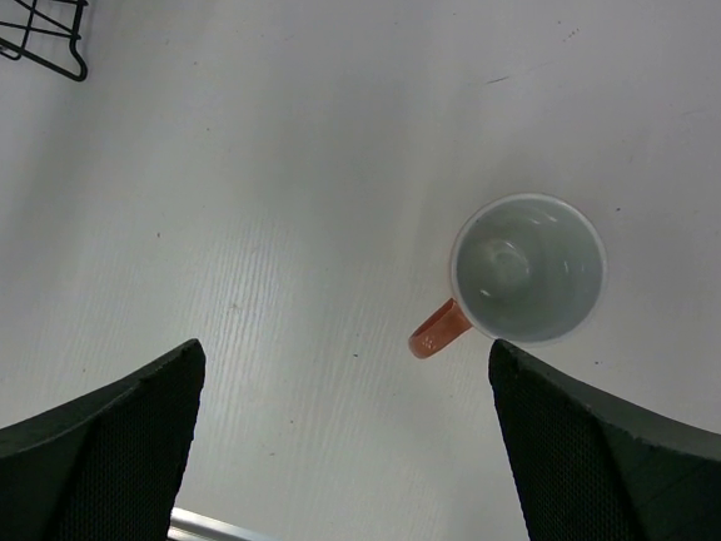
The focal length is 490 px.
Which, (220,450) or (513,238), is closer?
(513,238)

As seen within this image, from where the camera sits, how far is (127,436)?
0.096 m

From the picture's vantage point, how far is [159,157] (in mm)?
382

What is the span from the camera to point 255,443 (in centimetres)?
37.1

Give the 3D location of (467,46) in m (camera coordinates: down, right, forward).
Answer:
(-0.164, 0.078, 0.363)

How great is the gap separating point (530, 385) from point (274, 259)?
28.0 cm

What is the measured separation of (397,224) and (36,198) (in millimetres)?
292

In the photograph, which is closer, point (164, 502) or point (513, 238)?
point (164, 502)

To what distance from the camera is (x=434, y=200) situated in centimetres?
36.2

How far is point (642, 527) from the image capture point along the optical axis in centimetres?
7.1

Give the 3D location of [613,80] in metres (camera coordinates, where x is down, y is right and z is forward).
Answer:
(-0.135, 0.181, 0.353)

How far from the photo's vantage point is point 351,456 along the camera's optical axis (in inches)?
14.36

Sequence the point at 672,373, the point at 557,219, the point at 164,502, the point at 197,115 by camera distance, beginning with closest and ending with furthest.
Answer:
the point at 164,502 < the point at 557,219 < the point at 672,373 < the point at 197,115

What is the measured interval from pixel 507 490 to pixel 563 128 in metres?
0.266

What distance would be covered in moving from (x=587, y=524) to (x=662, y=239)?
319 millimetres

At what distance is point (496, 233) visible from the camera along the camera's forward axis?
0.353m

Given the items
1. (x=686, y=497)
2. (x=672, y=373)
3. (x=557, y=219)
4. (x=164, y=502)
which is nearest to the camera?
(x=686, y=497)

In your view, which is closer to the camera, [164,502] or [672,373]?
[164,502]

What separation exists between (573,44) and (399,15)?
5.02 inches

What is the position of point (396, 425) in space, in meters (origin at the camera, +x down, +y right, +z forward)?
(0.115, 0.027, 0.362)

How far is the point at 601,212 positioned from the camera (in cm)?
35.2

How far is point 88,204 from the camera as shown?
386 mm

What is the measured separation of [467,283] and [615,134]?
149 millimetres
